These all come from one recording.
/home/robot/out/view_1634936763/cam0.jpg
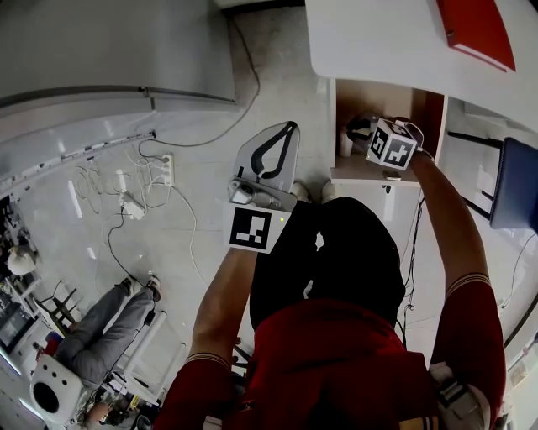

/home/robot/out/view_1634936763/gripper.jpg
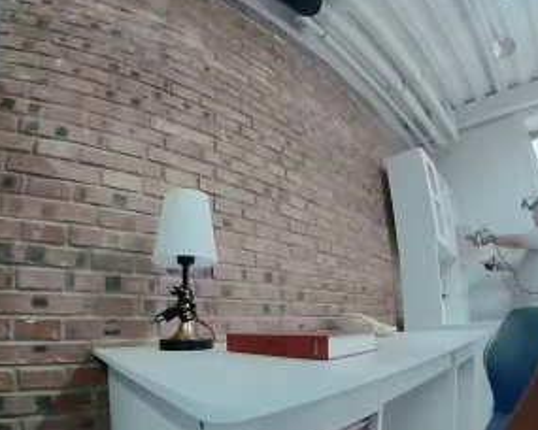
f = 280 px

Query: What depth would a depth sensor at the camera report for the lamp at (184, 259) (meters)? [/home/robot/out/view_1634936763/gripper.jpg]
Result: 0.622 m
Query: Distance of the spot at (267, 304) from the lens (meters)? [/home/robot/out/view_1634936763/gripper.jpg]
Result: 0.995 m
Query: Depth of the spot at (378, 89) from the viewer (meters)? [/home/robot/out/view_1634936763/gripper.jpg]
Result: 2.250 m
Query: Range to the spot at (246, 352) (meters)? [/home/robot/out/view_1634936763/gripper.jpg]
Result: 0.489 m
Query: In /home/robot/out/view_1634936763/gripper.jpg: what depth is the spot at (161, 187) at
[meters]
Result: 0.851 m
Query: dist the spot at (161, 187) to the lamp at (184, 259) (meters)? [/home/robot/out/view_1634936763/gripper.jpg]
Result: 0.323 m
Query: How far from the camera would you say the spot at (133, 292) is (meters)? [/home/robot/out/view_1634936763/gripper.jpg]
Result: 0.682 m
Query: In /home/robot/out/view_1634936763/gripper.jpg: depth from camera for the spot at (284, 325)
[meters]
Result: 1.022 m
